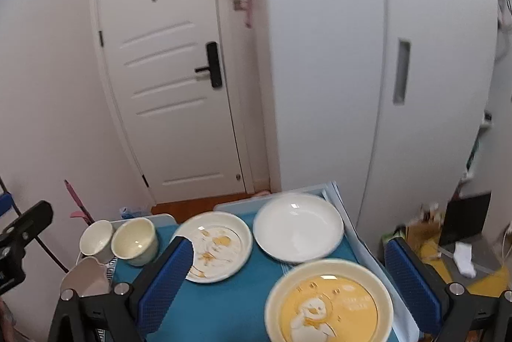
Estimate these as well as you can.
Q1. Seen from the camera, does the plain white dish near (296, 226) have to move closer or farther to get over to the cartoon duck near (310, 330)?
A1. closer

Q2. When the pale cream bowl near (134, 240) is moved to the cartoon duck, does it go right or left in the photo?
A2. right

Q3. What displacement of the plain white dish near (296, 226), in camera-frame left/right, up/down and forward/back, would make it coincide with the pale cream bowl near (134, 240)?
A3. left by 36.2 cm / down by 3.8 cm / back by 5.4 cm

